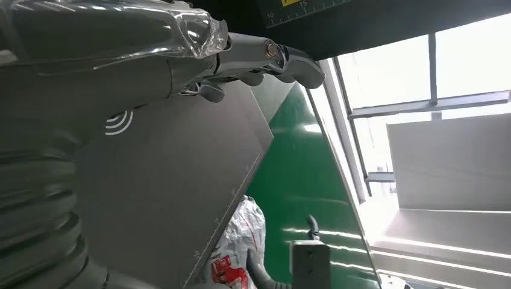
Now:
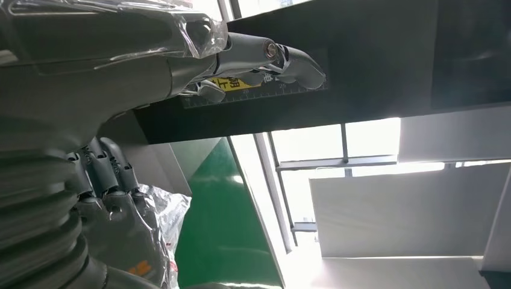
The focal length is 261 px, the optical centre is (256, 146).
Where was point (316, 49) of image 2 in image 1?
out of view
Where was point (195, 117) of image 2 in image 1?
[278, 42]
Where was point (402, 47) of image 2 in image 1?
out of view
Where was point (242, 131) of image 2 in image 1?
[340, 54]
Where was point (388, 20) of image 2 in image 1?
out of view
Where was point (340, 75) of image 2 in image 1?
out of view
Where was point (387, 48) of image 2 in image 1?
out of view
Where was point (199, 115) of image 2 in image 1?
[283, 39]
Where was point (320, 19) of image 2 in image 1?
out of view
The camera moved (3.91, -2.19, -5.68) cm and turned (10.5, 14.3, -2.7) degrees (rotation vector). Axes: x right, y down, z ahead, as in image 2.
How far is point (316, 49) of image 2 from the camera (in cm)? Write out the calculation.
Same point in image 1: out of view, so can't triangulate
Estimated depth ≈ 28.0 cm
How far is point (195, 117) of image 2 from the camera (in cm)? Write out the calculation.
Same point in image 1: (278, 42)
Lens distortion: small
Without the rotation = (278, 42) rotated by (-10.5, -14.3, 2.7) degrees = (216, 93)
Parallax in y = 93 - 117 = -24 px
Pixels from centre = 93 - 146 = -53 px
Depth = (focal length × move down - pixels from centre × move ahead) / parallax = (261 × (-2.19) - (-53) × (-5.68)) / (-24) = (-571.59 - 301.04) / (-24) = -872.63 / (-24) = 36.4 cm
